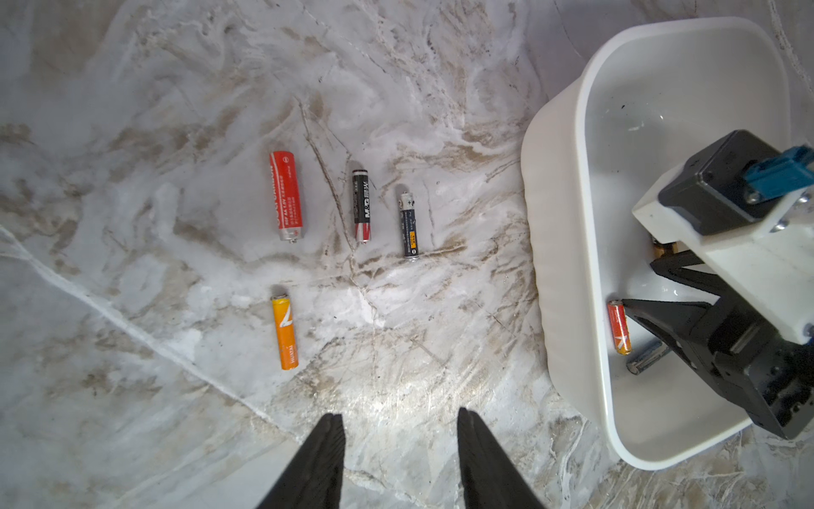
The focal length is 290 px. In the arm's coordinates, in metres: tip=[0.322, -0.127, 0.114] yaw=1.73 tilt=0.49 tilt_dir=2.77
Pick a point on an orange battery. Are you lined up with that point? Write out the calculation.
Orange battery: pixel (281, 303)
Going straight down, the gripper lands at: (362, 334)
Gap right in the picture ≈ -0.051 m
Gap up in the picture ≈ 0.024 m
Picture right, in the arm's axes = (cos(yaw), sin(yaw)) = (cos(1.73), sin(1.73)) = (-0.159, 0.987)
Picture up, in the arm's axes = (-sin(yaw), cos(yaw)) = (-0.987, -0.159)
Move = gap right · picture right + gap up · picture up = -0.051 · (-0.159, 0.987) + 0.024 · (-0.987, -0.159) = (-0.016, -0.054) m
New position = tip + move = (0.322, -0.127) + (-0.016, -0.054) = (0.306, -0.181) m
Distance to move = √((-0.016)² + (-0.054)²) = 0.056 m
Lined up (within 0.02 m)? 0.056 ≥ 0.02, so no
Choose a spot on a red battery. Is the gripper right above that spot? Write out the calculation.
Red battery: pixel (284, 172)
Going straight down, the gripper lands at: (362, 334)
Gap right in the picture ≈ -0.046 m
Gap up in the picture ≈ 0.097 m
Picture right, in the arm's axes = (cos(yaw), sin(yaw)) = (cos(1.73), sin(1.73)) = (-0.159, 0.987)
Picture up, in the arm's axes = (-sin(yaw), cos(yaw)) = (-0.987, -0.159)
Move = gap right · picture right + gap up · picture up = -0.046 · (-0.159, 0.987) + 0.097 · (-0.987, -0.159) = (-0.088, -0.061) m
New position = tip + move = (0.322, -0.127) + (-0.088, -0.061) = (0.234, -0.188) m
Distance to move = √((-0.088)² + (-0.061)²) = 0.107 m
Lined up (within 0.02 m)? 0.107 ≥ 0.02, so no
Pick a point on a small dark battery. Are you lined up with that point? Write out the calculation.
Small dark battery: pixel (405, 200)
Going straight down, the gripper lands at: (362, 334)
Gap right in the picture ≈ 0.027 m
Gap up in the picture ≈ 0.085 m
Picture right, in the arm's axes = (cos(yaw), sin(yaw)) = (cos(1.73), sin(1.73)) = (-0.159, 0.987)
Picture up, in the arm's axes = (-sin(yaw), cos(yaw)) = (-0.987, -0.159)
Move = gap right · picture right + gap up · picture up = 0.027 · (-0.159, 0.987) + 0.085 · (-0.987, -0.159) = (-0.088, 0.013) m
New position = tip + move = (0.322, -0.127) + (-0.088, 0.013) = (0.234, -0.114) m
Distance to move = √((-0.088)² + 0.013²) = 0.089 m
Lined up (within 0.02 m)? 0.089 ≥ 0.02, so no
